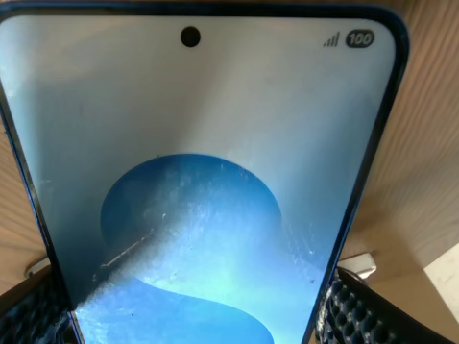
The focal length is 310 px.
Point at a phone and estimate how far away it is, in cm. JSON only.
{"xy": [195, 111], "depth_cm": 6.2}
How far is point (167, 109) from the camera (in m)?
0.062
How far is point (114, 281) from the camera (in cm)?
8.5
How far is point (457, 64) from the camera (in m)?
0.175
